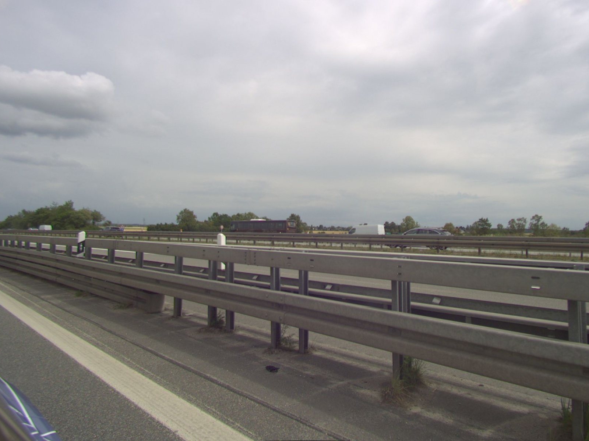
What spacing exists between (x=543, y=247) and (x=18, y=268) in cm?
1948

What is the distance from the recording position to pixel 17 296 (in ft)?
27.1

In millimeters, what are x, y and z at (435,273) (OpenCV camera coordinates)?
(4315, 1582, 10991)

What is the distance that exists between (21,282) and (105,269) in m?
5.31

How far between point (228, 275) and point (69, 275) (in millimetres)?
4072

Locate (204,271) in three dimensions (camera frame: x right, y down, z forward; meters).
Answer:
(-2.98, 1.64, 12.46)

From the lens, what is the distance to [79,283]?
850 cm

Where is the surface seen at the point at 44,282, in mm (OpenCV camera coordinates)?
(-6683, 1620, 10169)

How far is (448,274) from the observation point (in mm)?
10824

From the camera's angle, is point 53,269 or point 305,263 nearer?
point 53,269

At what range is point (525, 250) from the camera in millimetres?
15781

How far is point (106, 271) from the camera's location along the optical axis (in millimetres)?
6898

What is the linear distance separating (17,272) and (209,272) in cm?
654

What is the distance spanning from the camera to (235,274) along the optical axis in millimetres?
11211

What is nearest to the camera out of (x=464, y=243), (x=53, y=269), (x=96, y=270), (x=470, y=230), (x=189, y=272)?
(x=96, y=270)

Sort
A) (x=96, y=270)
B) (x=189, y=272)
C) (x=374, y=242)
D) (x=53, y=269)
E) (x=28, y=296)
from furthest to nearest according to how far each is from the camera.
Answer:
(x=374, y=242) > (x=189, y=272) > (x=53, y=269) > (x=28, y=296) > (x=96, y=270)

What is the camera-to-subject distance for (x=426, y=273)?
37.0ft

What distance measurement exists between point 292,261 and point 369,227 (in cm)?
3220

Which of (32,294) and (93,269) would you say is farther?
(32,294)

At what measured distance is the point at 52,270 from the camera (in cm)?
945

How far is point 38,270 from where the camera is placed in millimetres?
10443

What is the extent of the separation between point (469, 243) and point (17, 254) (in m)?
17.9

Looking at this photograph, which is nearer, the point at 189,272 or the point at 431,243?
the point at 189,272
